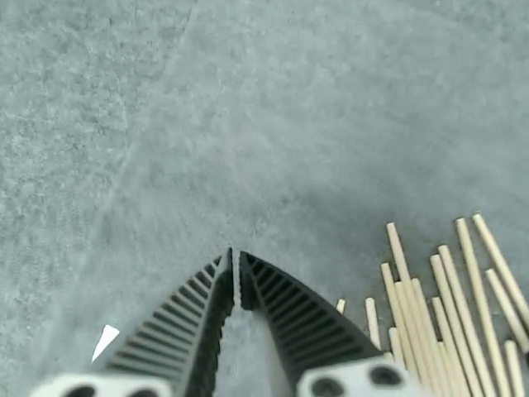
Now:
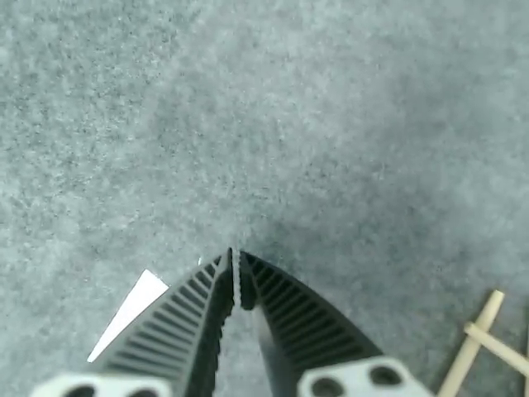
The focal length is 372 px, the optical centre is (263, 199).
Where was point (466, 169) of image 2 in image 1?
[308, 226]
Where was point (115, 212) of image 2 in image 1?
[85, 295]
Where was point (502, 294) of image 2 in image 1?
[345, 302]
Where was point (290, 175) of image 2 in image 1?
[196, 250]
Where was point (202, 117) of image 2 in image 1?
[134, 223]
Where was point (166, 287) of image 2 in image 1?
hidden
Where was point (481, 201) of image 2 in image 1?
[321, 244]
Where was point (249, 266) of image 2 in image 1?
on the gripper
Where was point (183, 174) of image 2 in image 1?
[126, 262]
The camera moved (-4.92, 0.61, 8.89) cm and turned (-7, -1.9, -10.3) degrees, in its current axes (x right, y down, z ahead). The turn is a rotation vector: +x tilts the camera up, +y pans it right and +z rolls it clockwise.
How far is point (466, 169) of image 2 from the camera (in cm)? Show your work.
Match in image 1: (308, 226)
Lens distortion: small
With the camera's turn undone = (308, 226) rotated by (7, 1.9, 10.3) degrees = (319, 189)
Parallax in x = 319 - 466 = -147 px
Pixels from centre = 319 - 263 = 56 px
Depth = (focal length * move right - pixels from centre * move ahead) / parallax = (372 * (-4.92) - 56 * 8.89) / (-147) = (-1830.24 - 497.84) / (-147) = -2328.08 / (-147) = 15.8 cm
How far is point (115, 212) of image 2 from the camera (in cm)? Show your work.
Match in image 1: (85, 295)
Lens distortion: small
With the camera's turn undone = (85, 295) rotated by (7, 1.9, 10.3) degrees = (93, 216)
Parallax in x = 93 - 115 = -22 px
Pixels from centre = 93 - 263 = -170 px
Depth = (focal length * move right - pixels from centre * move ahead) / parallax = (372 * (-4.92) - (-170) * 8.89) / (-22) = (-1830.24 - (-1511.3)) / (-22) = -318.94 / (-22) = 14.5 cm
